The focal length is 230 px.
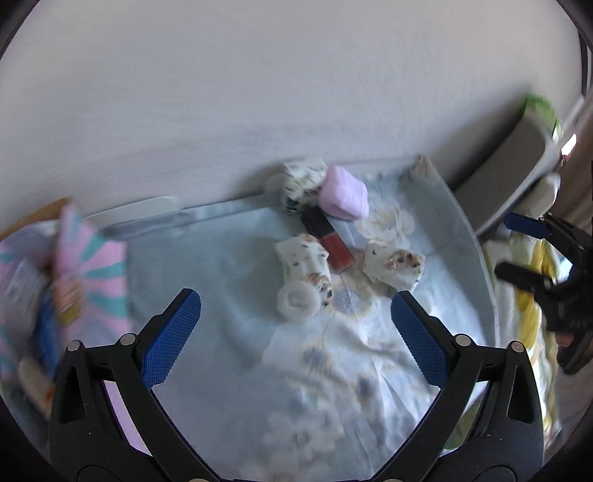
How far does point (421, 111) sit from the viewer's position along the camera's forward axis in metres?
0.267

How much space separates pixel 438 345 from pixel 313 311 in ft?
0.540

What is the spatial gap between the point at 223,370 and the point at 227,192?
221mm

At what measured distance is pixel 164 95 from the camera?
5.81 inches

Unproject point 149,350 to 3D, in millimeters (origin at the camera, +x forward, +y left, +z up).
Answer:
(61, 51, -38)

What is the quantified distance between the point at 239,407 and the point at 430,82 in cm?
45.7

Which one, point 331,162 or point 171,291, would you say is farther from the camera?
point 331,162

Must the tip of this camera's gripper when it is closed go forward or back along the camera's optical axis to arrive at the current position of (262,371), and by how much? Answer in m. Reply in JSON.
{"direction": "forward", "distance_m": 0.067}

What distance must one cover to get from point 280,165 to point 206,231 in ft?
0.422

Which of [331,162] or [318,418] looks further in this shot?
[331,162]

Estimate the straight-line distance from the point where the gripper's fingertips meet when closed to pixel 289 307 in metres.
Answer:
0.099

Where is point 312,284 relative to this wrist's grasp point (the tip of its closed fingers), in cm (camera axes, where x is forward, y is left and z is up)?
(9.4, -1.7, -0.8)

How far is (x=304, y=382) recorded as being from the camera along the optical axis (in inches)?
7.85

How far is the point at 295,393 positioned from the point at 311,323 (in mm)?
77

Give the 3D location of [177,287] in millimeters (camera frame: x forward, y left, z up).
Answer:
(219, 128, -50)

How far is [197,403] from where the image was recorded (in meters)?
0.166

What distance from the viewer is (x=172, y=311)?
83 millimetres

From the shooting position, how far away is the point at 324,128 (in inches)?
10.17

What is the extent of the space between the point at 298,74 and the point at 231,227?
188mm

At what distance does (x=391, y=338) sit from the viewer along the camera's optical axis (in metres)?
0.237

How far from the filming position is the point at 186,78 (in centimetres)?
14.3

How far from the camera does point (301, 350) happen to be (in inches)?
8.50

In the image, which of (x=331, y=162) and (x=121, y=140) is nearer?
(x=121, y=140)

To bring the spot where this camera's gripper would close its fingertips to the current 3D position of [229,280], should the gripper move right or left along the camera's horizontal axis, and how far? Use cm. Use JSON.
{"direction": "left", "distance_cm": 7.2}

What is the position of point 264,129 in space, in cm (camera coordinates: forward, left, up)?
(23.3, 3.5, 12.5)
